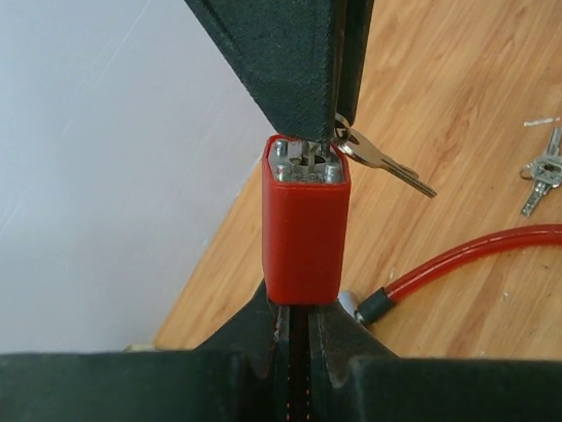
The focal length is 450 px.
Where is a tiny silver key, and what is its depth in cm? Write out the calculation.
Position in the image: (549, 169)
Edges: (530, 163), (560, 184)
Size in pixels = sqrt((560 - 530)^2 + (184 - 163)^2) = 37 px
Actual size: about 2.4 cm
Distance = focal length * actual size / size in pixels = 450 * 2.4 / 37 = 29.2 cm
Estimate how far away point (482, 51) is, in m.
0.407
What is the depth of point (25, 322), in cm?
55.4
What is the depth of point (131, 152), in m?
0.574
